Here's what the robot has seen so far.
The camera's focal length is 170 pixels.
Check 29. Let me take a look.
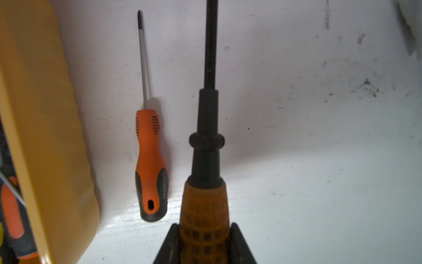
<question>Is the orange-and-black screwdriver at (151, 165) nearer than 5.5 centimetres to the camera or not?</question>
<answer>no</answer>
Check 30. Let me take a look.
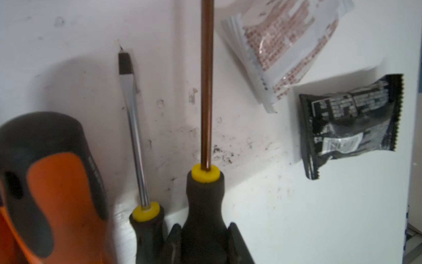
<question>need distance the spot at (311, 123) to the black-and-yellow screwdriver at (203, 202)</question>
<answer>about 8.3 centimetres</answer>
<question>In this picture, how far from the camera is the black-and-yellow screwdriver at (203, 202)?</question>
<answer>about 7.4 centimetres</answer>
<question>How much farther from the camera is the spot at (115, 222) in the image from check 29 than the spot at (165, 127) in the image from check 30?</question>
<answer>6.0 centimetres</answer>
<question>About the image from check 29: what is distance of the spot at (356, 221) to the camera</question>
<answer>about 16.7 centimetres</answer>
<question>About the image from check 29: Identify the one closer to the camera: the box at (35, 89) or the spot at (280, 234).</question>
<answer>the box at (35, 89)</answer>
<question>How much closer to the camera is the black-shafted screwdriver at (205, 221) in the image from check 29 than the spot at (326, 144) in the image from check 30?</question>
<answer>4.3 centimetres</answer>
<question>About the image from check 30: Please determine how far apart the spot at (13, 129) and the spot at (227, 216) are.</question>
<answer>about 11.6 centimetres</answer>
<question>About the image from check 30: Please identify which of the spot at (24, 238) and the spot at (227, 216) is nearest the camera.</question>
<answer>the spot at (24, 238)</answer>
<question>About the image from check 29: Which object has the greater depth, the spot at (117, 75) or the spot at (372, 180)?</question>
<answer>the spot at (372, 180)</answer>
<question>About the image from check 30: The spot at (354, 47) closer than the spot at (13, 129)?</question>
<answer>no</answer>
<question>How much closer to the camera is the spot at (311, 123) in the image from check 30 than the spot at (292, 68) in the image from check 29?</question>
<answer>3.5 centimetres</answer>
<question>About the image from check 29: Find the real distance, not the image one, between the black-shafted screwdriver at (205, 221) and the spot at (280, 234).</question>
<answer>about 12.6 centimetres</answer>
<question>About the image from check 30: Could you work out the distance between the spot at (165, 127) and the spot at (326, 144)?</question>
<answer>about 10.2 centimetres</answer>
